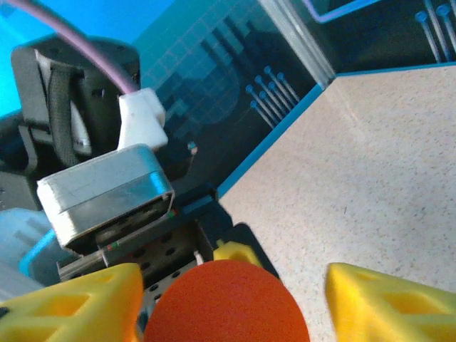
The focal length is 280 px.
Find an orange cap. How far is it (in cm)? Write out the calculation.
Position in the image: (225, 301)
Edge pixels: (159, 301), (294, 301)
Size in the image = 294 - 159 = 135 px
Physical size ≈ 4.2 cm
Depth = focal length × physical size / size in the image = 280 × 4.2 / 135 = 8.7 cm
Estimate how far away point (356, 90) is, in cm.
62.9
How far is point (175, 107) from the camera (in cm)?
71.4
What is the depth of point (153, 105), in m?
0.13
